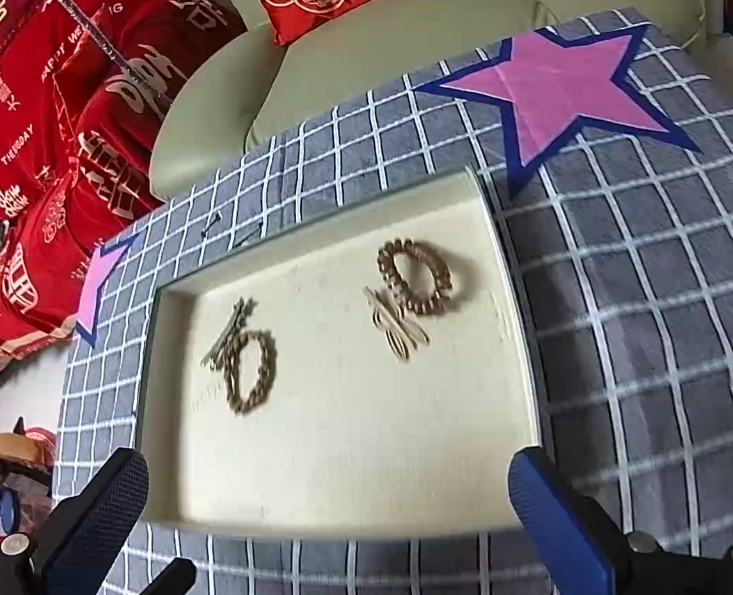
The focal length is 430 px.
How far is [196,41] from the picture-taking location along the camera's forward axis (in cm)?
109.6

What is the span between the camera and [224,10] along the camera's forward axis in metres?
1.216

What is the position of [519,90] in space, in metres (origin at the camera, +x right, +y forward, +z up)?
(0.129, 0.309, 0.172)

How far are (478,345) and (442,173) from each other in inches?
4.34

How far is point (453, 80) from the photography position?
0.347m

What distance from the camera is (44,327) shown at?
4.275 feet

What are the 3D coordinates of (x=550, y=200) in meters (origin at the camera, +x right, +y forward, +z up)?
(0.121, 0.259, 0.065)

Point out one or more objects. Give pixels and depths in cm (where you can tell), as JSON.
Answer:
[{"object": "coil tie", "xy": [417, 277]}, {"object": "pale clip", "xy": [402, 332], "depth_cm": 26.4}, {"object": "metal clip", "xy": [227, 337], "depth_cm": 32.3}, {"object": "desk", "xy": [687, 343], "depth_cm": 18.6}, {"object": "cream tray", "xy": [172, 413], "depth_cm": 32.6}]

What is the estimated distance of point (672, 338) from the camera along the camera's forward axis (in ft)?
0.627

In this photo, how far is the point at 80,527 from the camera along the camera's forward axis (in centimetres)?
6.4

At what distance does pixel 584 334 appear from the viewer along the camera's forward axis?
0.709 ft

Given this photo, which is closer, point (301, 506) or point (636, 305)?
point (636, 305)

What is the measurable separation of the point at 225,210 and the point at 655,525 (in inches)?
17.22

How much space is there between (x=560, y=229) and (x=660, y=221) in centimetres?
6.9

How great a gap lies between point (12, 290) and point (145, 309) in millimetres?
1261

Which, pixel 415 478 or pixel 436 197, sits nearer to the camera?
pixel 415 478

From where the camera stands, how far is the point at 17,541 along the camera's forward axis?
2.11 inches

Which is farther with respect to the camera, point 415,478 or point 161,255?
point 161,255
